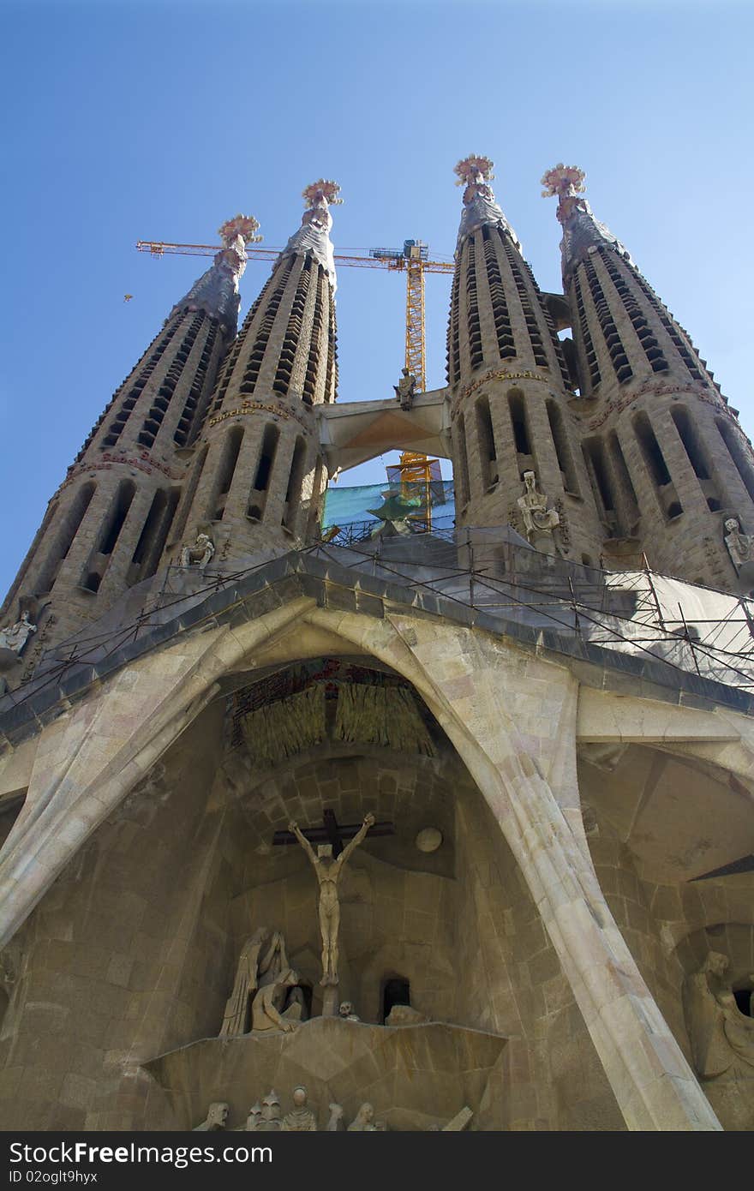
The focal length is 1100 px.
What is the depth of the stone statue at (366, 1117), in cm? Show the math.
Opposite edges: (346, 1128), (385, 1128)
Actual size ≈ 37.1 cm
Size in the image = 385 - 346 = 39 px
Depth = focal length * actual size / size in the image = 1100 * 37.1 / 39 = 1046.4 cm
